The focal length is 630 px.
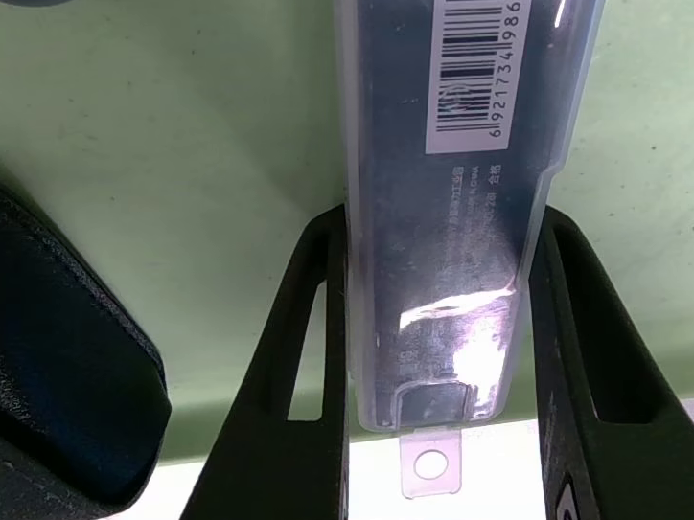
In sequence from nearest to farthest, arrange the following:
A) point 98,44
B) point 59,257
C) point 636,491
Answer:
point 636,491 → point 98,44 → point 59,257

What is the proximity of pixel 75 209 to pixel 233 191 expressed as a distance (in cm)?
3.0

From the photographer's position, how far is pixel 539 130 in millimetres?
100

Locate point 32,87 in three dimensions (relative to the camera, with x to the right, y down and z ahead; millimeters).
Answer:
(-52, -28, 105)

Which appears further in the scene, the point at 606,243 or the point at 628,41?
the point at 606,243

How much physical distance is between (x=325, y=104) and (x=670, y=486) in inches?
3.08

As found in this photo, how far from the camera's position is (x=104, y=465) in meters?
0.131

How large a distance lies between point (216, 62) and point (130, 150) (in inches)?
0.92

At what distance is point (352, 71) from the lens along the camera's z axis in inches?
3.70

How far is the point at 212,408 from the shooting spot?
0.163 m

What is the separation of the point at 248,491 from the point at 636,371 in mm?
57

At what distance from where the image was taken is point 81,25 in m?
0.099

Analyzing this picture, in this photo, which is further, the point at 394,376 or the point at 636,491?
the point at 394,376

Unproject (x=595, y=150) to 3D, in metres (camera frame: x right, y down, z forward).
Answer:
(0.048, -0.021, 0.118)

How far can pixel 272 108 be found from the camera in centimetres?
10.9

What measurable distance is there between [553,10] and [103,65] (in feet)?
0.233

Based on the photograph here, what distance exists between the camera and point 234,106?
0.357 feet

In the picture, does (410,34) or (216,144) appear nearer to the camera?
(410,34)

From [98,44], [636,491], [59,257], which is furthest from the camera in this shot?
[59,257]

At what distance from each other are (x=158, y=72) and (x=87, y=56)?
0.011 m

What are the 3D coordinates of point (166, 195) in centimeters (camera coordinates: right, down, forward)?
(-3.4, -1.2, 12.0)

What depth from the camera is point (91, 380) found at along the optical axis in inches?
5.15

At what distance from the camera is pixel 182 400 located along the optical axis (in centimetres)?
16.1
